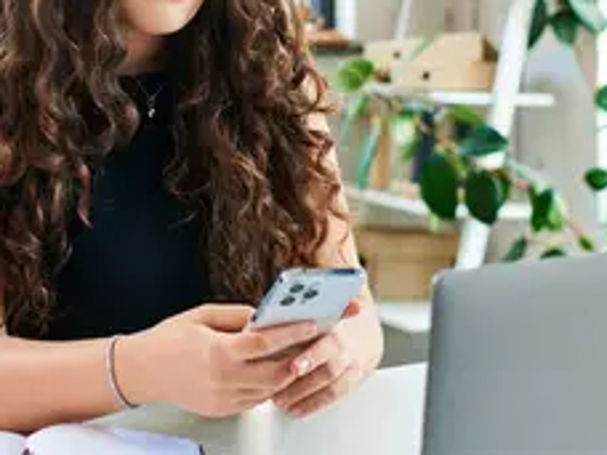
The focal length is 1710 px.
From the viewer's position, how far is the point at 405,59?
3.54 metres

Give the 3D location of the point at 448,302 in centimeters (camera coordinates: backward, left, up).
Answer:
(-107, -9, -5)

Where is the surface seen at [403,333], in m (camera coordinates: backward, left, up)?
(-3.81, -0.22, -0.24)

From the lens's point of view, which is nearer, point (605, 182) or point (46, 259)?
point (46, 259)

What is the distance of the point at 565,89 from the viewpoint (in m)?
3.60

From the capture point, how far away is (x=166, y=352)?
4.98 feet

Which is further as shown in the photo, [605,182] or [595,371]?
[605,182]

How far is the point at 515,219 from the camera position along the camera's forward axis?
12.0 feet

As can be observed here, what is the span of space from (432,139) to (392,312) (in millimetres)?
381

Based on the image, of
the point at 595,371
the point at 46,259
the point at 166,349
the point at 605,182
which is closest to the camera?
the point at 595,371

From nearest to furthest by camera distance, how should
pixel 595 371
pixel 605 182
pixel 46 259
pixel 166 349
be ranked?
1. pixel 595 371
2. pixel 166 349
3. pixel 46 259
4. pixel 605 182

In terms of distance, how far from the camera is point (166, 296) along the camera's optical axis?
6.36 feet

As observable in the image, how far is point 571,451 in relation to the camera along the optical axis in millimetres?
1152

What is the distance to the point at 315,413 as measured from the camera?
162cm

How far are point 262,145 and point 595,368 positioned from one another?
2.95 feet

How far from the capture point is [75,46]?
1.88 meters

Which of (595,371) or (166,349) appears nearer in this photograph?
(595,371)

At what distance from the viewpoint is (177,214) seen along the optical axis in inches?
77.0

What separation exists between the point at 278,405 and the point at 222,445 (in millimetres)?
94

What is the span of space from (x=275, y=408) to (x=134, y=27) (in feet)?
1.72

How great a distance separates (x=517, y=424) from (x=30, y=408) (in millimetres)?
622

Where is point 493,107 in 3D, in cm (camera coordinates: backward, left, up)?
(-345, -39, 24)

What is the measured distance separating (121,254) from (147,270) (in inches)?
1.5
